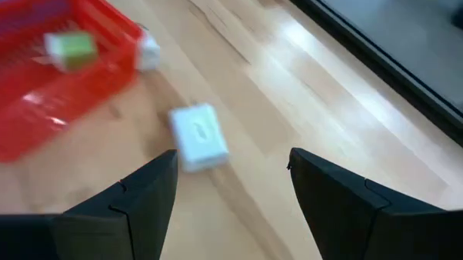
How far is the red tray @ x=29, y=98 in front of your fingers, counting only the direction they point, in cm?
6.7 cm from the fingertips.

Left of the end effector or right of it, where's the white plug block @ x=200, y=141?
The white plug block @ x=200, y=141? left.

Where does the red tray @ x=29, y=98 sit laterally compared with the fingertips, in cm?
That's 13.7 cm to the left.

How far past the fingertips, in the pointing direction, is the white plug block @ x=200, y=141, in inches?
3.5 in or so.

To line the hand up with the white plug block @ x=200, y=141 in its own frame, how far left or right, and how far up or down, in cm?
Move the gripper 2.3 cm to the left and 3.1 cm down.

